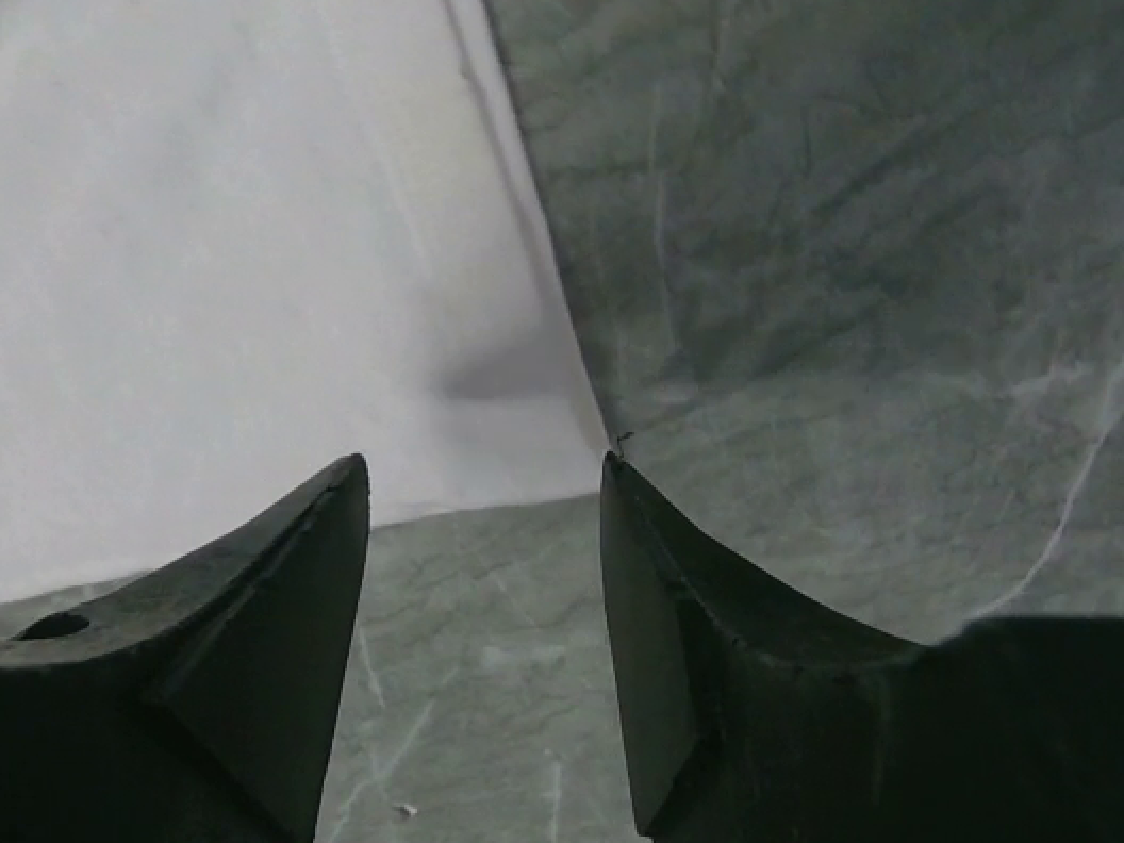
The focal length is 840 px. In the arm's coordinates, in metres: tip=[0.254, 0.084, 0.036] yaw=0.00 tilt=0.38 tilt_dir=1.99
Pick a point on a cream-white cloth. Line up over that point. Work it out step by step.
Cream-white cloth: pixel (179, 222)
Spot straight below the gripper: (508, 398)
Error right in the picture ≈ -0.065 m
Error up in the picture ≈ 0.035 m
Picture right, in the arm's axes = (cos(yaw), sin(yaw)) = (cos(0.00), sin(0.00)) = (1.000, 0.000)
Picture up, in the arm's axes = (-sin(yaw), cos(yaw)) = (0.000, 1.000)
Move = error right × picture right + error up × picture up = -0.065 × (1.000, 0.000) + 0.035 × (0.000, 1.000) = (-0.065, 0.035) m
Goal = tip + move = (0.254, 0.084) + (-0.065, 0.035) = (0.189, 0.119) m
Distance to move = √((-0.065)² + 0.035²) = 0.074 m
Lined up before moving (within 0.02 m)? 0.074 ≥ 0.02, so no
